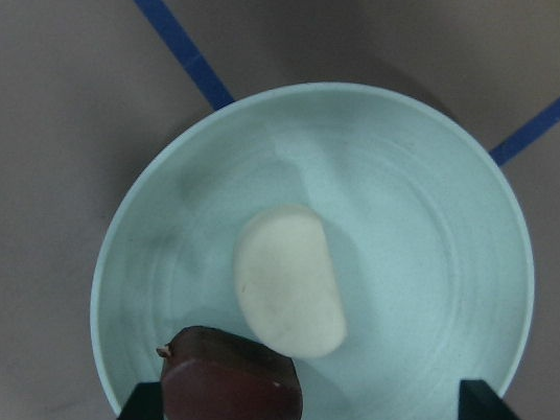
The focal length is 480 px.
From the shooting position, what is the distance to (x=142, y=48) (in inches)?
8.05

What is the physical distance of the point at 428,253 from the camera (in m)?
0.239

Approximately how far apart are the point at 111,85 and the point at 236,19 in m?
0.061

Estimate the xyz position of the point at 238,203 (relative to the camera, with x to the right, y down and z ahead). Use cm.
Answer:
(-1.9, -0.3, 21.9)

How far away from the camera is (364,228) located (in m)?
0.231

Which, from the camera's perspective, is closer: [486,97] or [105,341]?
[105,341]

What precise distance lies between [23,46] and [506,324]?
0.249 meters

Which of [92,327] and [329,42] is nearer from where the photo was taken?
[92,327]

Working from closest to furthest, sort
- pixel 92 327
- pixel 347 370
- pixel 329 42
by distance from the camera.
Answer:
1. pixel 92 327
2. pixel 329 42
3. pixel 347 370

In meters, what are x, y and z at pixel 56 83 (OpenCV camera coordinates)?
(-0.093, -0.053, 0.201)

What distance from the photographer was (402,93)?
22.6 cm

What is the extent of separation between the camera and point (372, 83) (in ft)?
0.732

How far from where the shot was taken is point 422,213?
0.234 meters

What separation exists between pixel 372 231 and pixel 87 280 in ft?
0.440

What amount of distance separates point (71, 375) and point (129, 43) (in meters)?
0.153

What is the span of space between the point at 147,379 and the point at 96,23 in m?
0.157

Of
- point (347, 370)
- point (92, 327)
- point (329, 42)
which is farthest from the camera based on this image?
point (347, 370)

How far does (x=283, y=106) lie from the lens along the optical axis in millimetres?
197

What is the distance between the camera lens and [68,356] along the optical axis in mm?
221

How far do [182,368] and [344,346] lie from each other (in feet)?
0.280

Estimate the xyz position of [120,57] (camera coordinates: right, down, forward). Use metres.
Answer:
(-0.067, -0.064, 0.204)

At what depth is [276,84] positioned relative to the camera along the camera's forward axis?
216mm
